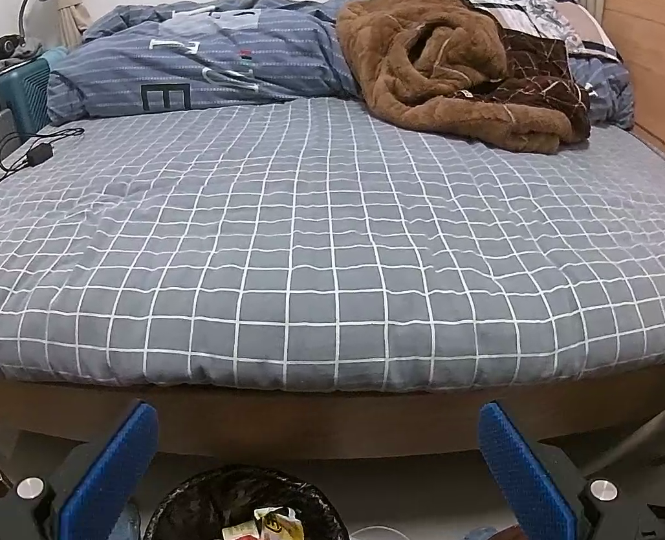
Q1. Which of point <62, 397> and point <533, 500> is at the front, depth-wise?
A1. It looks like point <533, 500> is nearer.

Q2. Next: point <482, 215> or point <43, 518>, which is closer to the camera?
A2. I'd say point <43, 518>.

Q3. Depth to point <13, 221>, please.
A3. 0.532 m from the camera.

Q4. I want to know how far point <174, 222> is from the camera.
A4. It's about 0.523 m away.

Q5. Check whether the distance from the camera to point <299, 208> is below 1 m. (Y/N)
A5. Y

